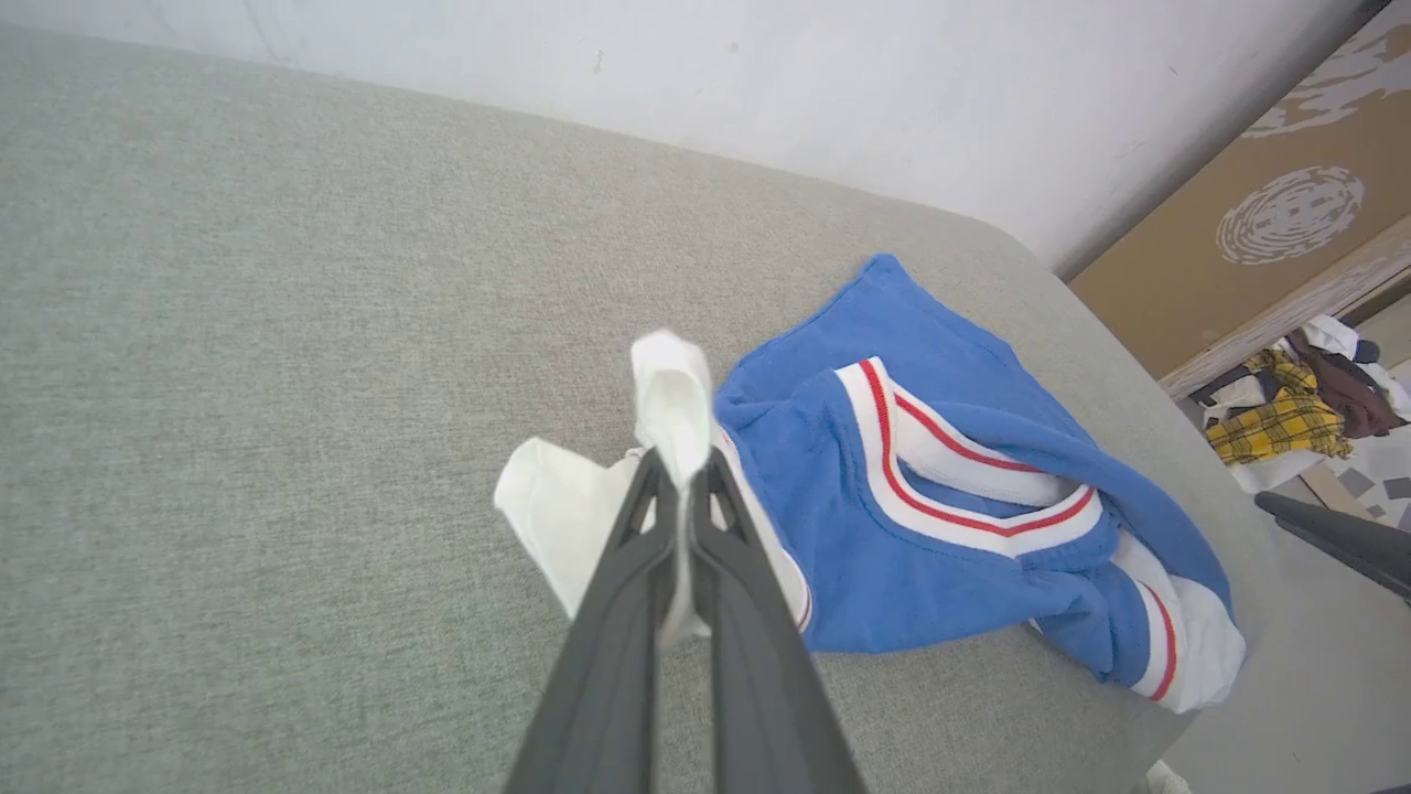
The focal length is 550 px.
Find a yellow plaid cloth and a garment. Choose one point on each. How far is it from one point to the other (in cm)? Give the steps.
Yellow plaid cloth: pixel (1295, 422), depth ~ 109.9 cm
Garment: pixel (962, 522), depth ~ 24.0 cm
Gap across the image ~ 115.0 cm
Depth gap = 109.9 - 24.0 = 85.9 cm
Distance = sqrt(gap across the image**2 + depth gap**2) = sqrt(115.0**2 + 85.9**2) = 143.5 cm
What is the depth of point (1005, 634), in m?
0.254
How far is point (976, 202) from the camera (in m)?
0.859
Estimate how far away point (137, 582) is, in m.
0.134
